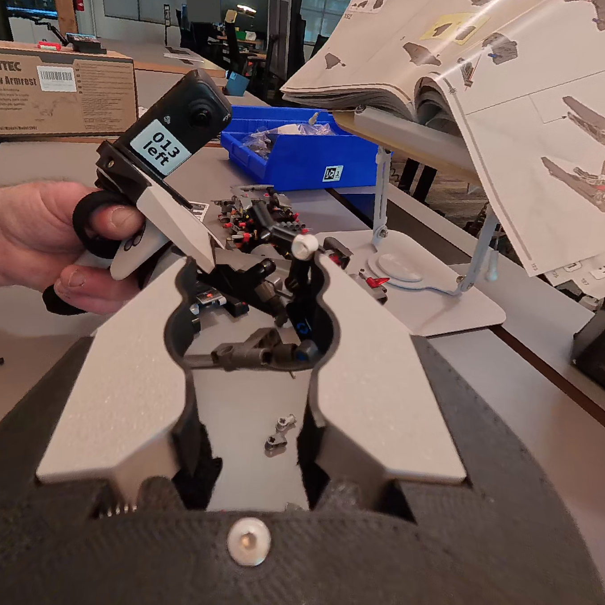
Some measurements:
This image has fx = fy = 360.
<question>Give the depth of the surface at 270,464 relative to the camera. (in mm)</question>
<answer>Around 253 mm.</answer>
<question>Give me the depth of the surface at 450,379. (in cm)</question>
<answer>Around 8.6 cm.</answer>
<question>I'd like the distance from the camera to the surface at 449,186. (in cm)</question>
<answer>Around 336.0 cm.</answer>
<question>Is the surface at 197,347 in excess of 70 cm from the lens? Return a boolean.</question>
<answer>False</answer>
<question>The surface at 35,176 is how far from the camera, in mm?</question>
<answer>Around 516 mm.</answer>
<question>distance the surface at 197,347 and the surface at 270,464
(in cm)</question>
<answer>Around 12.1 cm.</answer>
